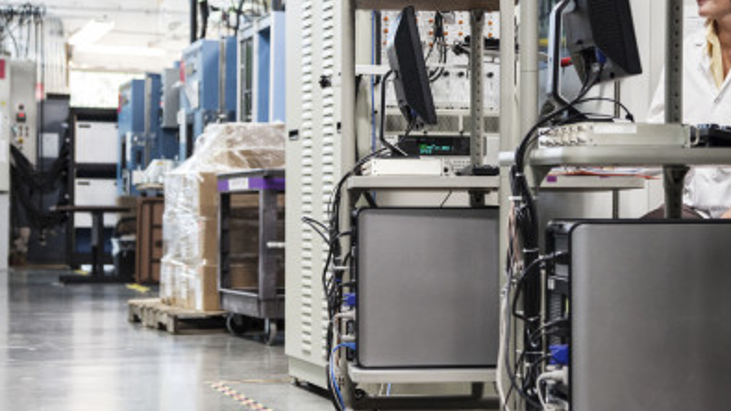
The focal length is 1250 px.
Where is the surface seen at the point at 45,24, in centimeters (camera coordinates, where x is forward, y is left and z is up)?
(1677, 422, 238)

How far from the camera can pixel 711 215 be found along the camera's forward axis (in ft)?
9.81

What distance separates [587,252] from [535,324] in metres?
0.28

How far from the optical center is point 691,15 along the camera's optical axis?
5.15 m

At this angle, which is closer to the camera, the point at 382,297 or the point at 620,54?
the point at 620,54

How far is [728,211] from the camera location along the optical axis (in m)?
2.76

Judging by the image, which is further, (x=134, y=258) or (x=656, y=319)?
(x=134, y=258)

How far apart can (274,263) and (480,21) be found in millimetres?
2998

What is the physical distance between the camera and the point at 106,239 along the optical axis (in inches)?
584

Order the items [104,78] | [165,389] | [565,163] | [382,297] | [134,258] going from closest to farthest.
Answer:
[565,163] < [382,297] < [165,389] < [134,258] < [104,78]

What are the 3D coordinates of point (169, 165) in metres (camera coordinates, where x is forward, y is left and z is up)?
(10.47, 1.62, 0.33)

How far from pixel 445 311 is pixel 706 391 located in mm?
1155

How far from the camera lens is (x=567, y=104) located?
2504 mm

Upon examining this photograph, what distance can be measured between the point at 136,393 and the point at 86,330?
2646mm

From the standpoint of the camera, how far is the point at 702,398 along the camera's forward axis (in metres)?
2.40

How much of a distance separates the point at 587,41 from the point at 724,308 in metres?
0.59

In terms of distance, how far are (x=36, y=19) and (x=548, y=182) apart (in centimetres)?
1427

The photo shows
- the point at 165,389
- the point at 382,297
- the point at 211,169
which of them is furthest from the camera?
the point at 211,169

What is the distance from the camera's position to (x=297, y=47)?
5.04 meters

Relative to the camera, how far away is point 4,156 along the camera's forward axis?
13657mm

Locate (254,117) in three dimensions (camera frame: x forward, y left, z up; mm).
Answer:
(8211, 723, 574)

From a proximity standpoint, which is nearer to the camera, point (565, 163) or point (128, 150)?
point (565, 163)

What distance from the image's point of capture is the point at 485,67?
14.7ft
